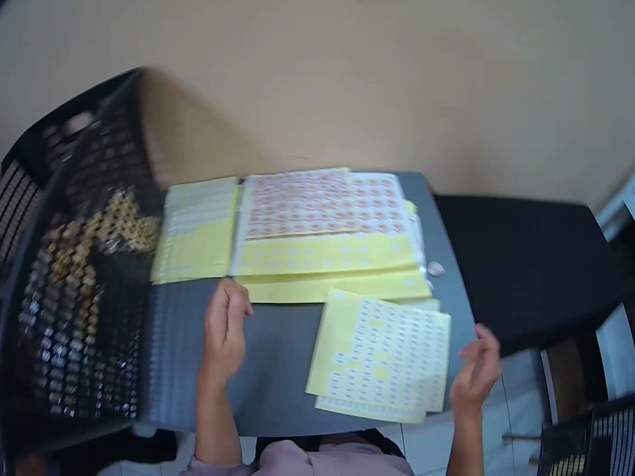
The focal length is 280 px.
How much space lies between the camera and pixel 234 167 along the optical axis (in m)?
0.572

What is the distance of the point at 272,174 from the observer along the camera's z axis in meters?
0.591

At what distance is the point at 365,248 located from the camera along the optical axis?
47.4cm

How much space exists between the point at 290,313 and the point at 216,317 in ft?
0.526

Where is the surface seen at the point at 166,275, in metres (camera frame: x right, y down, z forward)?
(-0.285, 0.064, 0.460)

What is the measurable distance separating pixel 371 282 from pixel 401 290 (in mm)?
52

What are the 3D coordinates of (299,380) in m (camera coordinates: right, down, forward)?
(-0.030, 0.206, 0.364)

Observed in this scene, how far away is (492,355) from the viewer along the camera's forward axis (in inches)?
10.21

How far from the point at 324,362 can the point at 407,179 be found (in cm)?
43.5

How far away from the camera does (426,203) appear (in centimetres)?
55.8

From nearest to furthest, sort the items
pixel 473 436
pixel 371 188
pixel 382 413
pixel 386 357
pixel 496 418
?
pixel 473 436 → pixel 382 413 → pixel 386 357 → pixel 371 188 → pixel 496 418

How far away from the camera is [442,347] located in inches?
15.19

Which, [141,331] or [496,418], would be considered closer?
[141,331]

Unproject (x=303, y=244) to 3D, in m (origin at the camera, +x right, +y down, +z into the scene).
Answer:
(-0.024, 0.011, 0.482)

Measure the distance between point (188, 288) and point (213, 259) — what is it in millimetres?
70

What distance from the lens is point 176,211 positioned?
0.544 meters

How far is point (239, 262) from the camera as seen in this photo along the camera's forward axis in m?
0.461

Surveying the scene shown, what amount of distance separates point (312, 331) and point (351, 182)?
322 mm

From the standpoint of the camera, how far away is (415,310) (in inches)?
16.56

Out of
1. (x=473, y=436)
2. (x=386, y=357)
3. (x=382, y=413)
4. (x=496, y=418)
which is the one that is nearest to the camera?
(x=473, y=436)

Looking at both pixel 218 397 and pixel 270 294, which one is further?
pixel 270 294

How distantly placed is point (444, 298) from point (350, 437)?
0.300 m

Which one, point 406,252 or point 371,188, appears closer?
point 406,252
